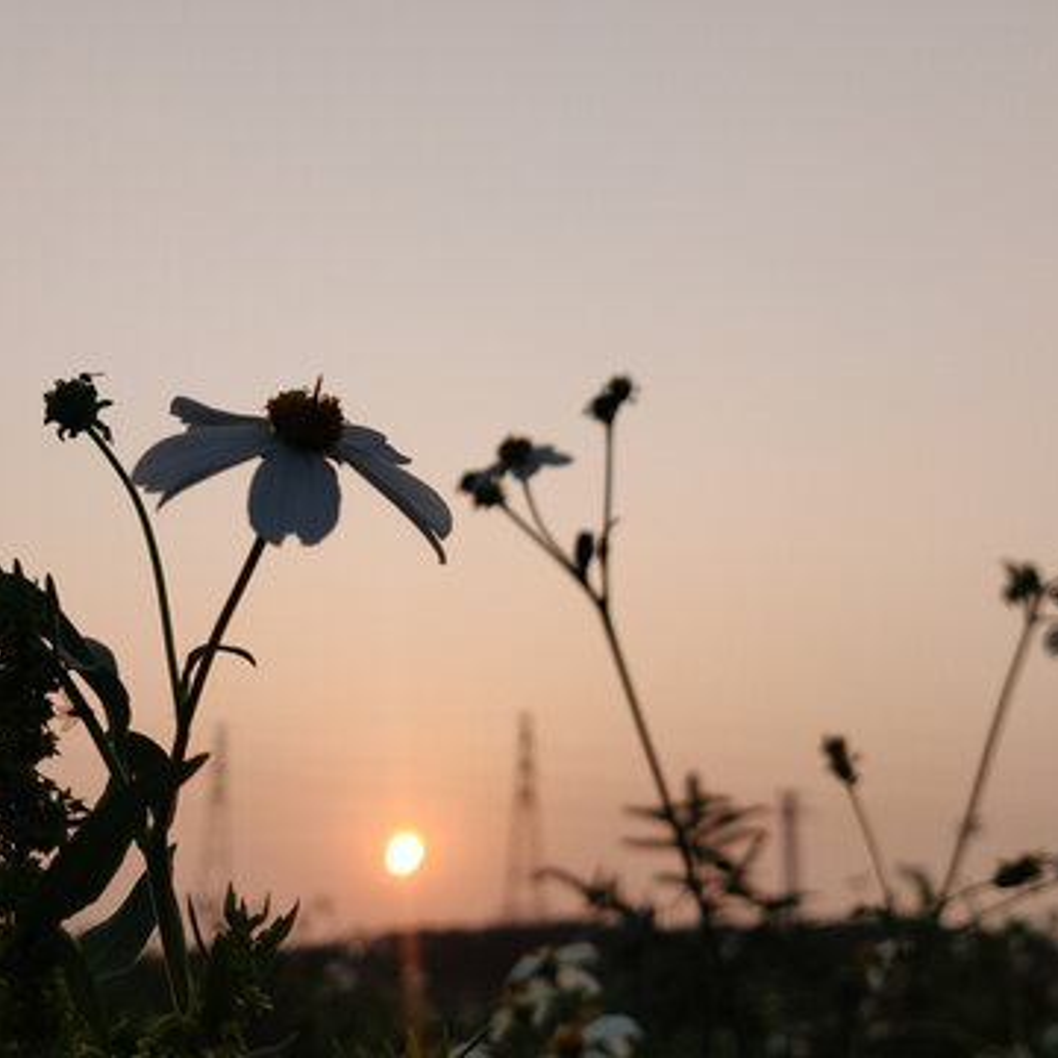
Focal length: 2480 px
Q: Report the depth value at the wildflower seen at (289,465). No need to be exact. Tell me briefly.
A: I'd say 0.24 m.
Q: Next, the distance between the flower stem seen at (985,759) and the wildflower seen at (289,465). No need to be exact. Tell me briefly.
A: Estimated: 0.30 m.
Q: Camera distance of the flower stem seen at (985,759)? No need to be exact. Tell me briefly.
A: 0.51 m or so.
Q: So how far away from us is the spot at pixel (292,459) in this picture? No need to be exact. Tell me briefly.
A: It's 0.24 m away.
